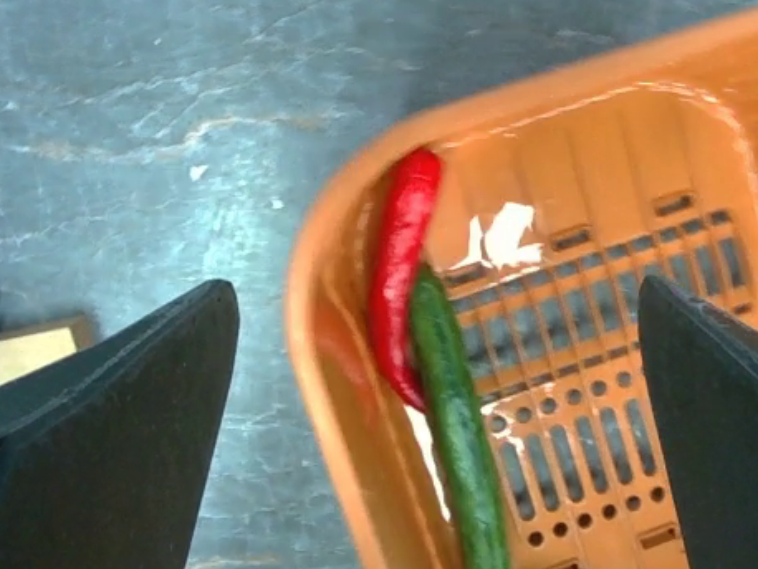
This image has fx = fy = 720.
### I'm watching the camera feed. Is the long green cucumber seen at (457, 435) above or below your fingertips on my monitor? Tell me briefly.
In the picture, the long green cucumber seen at (457, 435) is below the fingertips.

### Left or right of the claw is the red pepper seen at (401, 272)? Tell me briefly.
Left, I think.

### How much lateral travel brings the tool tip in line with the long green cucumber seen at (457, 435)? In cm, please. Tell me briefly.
Something like 0.9 centimetres to the right.

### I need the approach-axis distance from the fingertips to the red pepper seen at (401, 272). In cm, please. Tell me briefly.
It's 13.1 centimetres.

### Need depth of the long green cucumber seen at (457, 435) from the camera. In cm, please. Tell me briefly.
The camera is 38.3 centimetres from the long green cucumber seen at (457, 435).

